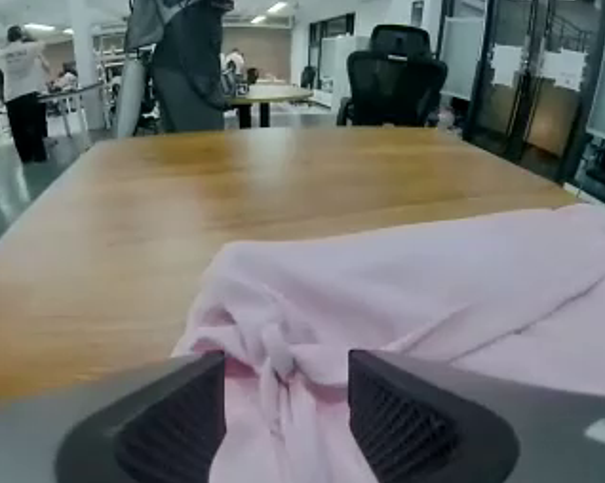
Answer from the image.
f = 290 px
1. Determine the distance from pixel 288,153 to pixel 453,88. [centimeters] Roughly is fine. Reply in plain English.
The real-world distance between pixel 288,153 and pixel 453,88 is approximately 476 cm.
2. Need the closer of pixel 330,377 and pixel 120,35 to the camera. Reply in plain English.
Of pixel 330,377 and pixel 120,35, the one in front from the camera's view is pixel 330,377.
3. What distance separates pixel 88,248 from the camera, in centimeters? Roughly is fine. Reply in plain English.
From where the picture was taken, pixel 88,248 is about 26 cm away.
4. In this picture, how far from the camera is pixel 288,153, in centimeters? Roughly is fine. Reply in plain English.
The distance from the camera to pixel 288,153 is 55 cm.
